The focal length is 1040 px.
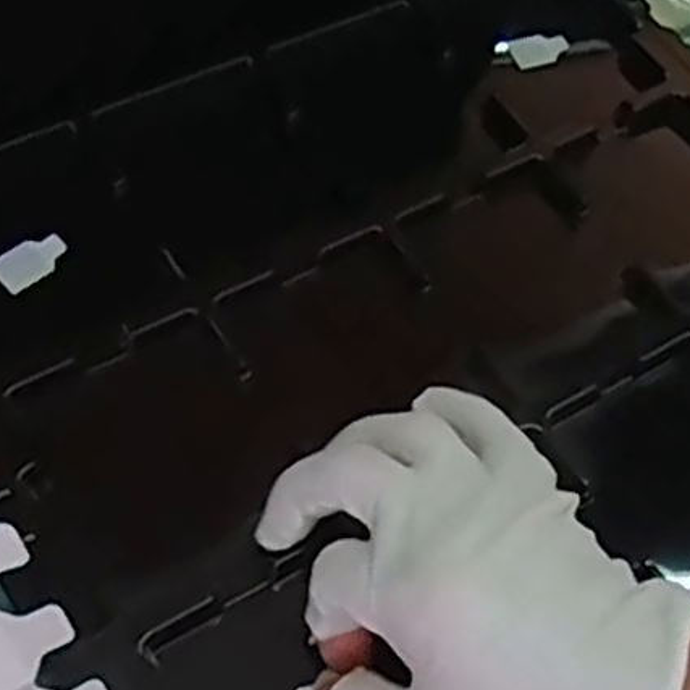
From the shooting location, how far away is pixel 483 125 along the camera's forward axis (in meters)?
0.471

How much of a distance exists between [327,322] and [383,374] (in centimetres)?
3.0

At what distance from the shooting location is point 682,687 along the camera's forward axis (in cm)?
26.9

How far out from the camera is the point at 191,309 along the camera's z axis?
40.0 cm

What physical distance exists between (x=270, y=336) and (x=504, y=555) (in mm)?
141

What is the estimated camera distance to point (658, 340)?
15.96 inches

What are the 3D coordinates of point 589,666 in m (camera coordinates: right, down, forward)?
(0.066, 0.088, 0.276)

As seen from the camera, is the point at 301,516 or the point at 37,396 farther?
the point at 37,396

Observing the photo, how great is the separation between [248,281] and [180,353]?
0.040 meters

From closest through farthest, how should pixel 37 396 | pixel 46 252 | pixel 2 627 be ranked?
1. pixel 2 627
2. pixel 37 396
3. pixel 46 252

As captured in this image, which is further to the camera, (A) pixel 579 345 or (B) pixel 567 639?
(A) pixel 579 345

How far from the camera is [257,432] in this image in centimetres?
38.6

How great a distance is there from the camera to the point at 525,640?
277 mm

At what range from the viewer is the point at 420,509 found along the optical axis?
0.307 meters

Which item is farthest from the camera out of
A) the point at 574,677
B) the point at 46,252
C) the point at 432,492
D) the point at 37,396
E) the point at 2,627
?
the point at 46,252

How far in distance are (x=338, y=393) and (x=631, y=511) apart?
5.45 inches

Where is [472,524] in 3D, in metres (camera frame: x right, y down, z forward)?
(0.038, 0.053, 0.304)

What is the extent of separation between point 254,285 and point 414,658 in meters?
0.171

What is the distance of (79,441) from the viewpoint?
1.239ft

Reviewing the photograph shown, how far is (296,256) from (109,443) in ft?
0.347

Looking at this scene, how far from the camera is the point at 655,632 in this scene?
11.21 inches

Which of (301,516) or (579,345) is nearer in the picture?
(301,516)

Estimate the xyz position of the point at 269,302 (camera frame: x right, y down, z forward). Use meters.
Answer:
(-0.029, -0.016, 0.407)
